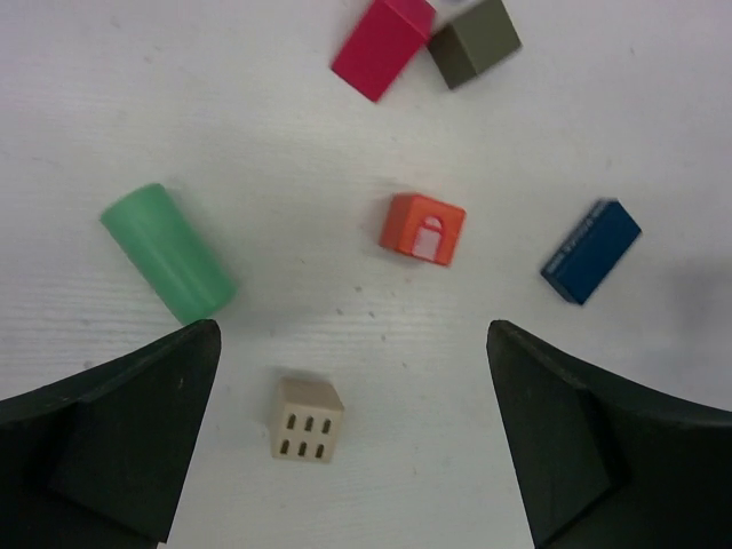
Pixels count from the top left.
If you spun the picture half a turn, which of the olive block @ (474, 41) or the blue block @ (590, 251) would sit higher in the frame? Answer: the blue block
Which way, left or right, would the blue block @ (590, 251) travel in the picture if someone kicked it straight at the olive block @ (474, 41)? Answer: left
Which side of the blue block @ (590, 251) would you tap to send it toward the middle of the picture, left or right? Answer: right
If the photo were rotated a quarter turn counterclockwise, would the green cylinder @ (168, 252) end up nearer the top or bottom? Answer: bottom
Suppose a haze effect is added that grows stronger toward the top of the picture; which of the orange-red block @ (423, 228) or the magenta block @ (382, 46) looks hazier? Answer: the magenta block
